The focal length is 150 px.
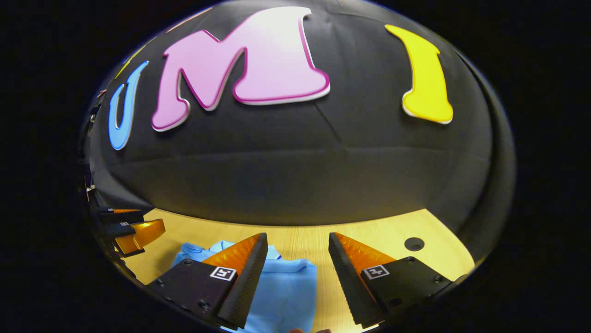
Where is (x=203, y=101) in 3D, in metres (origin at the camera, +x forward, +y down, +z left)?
(0.186, -0.130, 0.155)

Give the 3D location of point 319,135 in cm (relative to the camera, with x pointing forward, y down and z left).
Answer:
(22.4, -6.3, -3.7)

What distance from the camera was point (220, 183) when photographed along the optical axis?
0.27 m

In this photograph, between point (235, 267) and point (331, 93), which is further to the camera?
point (331, 93)

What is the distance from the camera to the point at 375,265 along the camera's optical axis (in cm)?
6.9

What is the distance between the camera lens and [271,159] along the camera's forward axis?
24.4 cm

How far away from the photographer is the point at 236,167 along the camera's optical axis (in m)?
0.25

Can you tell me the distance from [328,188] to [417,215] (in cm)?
30.3

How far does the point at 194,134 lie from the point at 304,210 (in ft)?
0.93

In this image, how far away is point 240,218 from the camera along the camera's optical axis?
0.34 meters

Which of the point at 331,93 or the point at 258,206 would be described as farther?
the point at 258,206

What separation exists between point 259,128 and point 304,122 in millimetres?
71

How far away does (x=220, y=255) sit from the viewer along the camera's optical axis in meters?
0.09

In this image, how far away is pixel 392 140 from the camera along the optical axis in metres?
0.22

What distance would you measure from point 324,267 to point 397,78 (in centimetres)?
42.4

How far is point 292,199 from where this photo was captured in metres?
0.29

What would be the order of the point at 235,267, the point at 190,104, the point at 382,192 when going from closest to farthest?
the point at 235,267
the point at 190,104
the point at 382,192

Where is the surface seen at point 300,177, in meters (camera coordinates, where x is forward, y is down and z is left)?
(0.263, 0.014, -0.009)

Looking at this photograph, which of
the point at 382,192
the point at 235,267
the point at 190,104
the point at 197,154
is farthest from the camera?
the point at 382,192

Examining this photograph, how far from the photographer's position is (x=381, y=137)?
0.729ft

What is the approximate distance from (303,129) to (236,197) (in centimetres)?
20.7

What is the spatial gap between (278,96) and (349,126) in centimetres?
12.3
